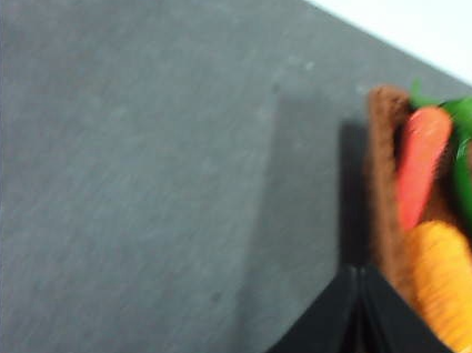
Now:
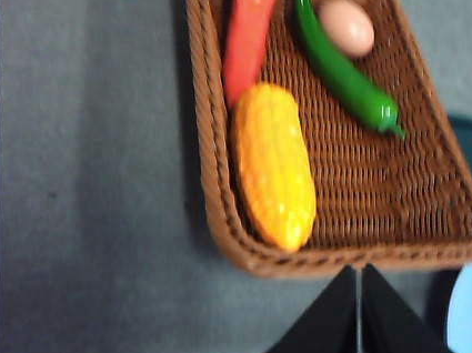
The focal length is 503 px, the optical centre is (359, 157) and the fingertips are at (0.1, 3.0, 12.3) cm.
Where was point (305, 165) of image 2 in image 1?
out of view
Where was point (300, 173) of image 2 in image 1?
out of view
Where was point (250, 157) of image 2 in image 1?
[431, 283]
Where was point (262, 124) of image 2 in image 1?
[441, 255]
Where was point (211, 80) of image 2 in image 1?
[390, 204]
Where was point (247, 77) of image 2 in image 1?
[413, 216]
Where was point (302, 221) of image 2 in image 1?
out of view
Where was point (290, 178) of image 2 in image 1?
out of view
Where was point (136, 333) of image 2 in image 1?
out of view
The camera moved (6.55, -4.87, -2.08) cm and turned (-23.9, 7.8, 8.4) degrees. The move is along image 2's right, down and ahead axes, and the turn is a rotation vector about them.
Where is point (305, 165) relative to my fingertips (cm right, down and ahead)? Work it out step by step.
Match in image 1: out of view, so can't triangulate
Depth by eye ≈ 30.5 cm
Right of the camera = (x - centre x) * depth / focal length = (305 - 359) * 30.5 / 503 = -3.3 cm
Down from the camera = (y - centre y) * depth / focal length = (165 - 157) * 30.5 / 503 = 0.5 cm
From the fingertips = (right, down, depth) - fingertips = (-3.3, 0.5, 30.5) - (0.1, 3.0, 12.3) = (-3.4, -2.5, 18.2) cm
Between the fingers? no
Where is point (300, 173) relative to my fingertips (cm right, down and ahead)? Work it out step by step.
Match in image 1: out of view, so can't triangulate
Depth by eye ≈ 29.6 cm
Right of the camera = (x - centre x) * depth / focal length = (300 - 359) * 29.6 / 503 = -3.5 cm
Down from the camera = (y - centre y) * depth / focal length = (173 - 157) * 29.6 / 503 = 0.9 cm
From the fingertips = (right, down, depth) - fingertips = (-3.5, 0.9, 29.6) - (0.1, 3.0, 12.3) = (-3.6, -2.1, 17.3) cm
Between the fingers? no
